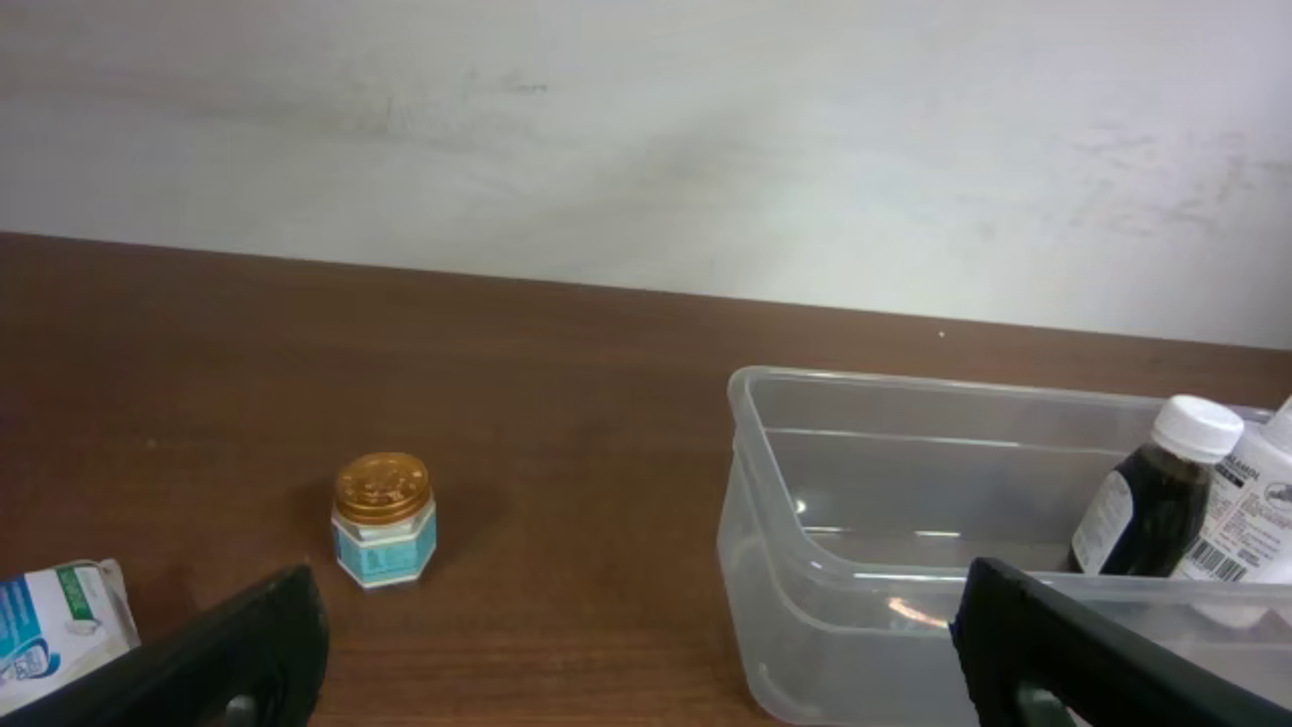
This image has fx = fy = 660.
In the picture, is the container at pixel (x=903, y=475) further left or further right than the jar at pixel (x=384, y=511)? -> Right
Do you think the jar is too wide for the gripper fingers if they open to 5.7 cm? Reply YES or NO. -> NO
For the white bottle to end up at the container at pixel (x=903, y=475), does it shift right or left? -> Left
